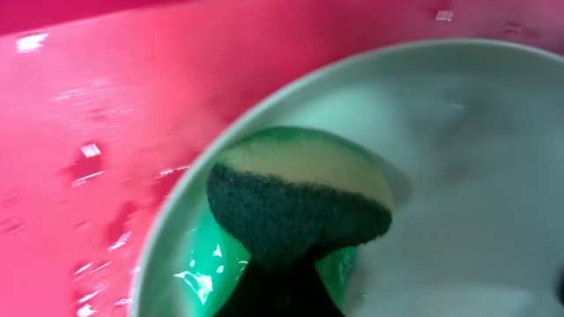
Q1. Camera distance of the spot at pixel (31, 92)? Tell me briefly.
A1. Its depth is about 8.2 centimetres.

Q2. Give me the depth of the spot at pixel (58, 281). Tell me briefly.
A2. About 10.0 centimetres from the camera.

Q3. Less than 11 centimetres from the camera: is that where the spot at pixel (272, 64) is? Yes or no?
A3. Yes.

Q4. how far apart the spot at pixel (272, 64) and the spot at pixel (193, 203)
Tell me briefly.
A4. I'd say 5.1 centimetres.

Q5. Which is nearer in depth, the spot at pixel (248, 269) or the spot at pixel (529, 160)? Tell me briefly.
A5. The nearer one is the spot at pixel (248, 269).

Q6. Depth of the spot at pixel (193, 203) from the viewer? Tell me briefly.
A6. Depth: 9.4 centimetres.

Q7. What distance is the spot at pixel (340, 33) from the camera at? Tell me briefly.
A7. The spot at pixel (340, 33) sits about 8.7 centimetres away.

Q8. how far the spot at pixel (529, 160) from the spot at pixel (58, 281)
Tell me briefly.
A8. It comes to 17.3 centimetres.

